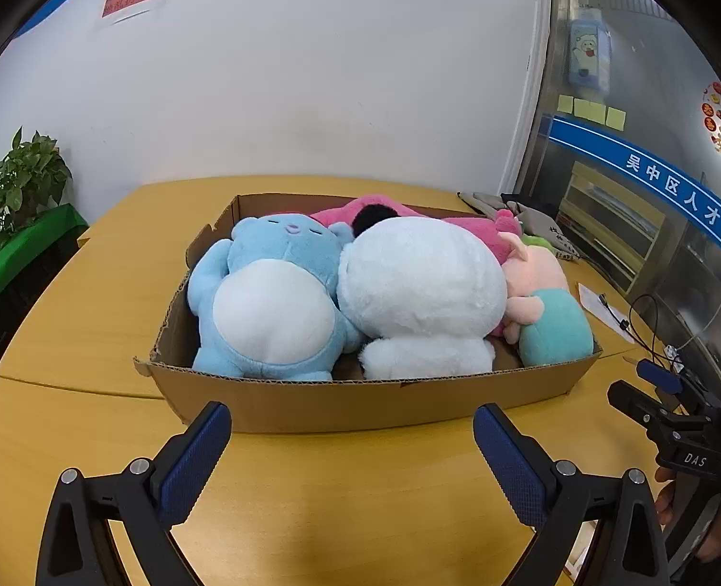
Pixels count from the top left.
[request] Give the pixel coordinates of a brown cardboard box.
[reply] 357,405
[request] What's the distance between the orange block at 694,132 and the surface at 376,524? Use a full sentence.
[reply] I'd need a view that shows the orange block, and this one doesn't.
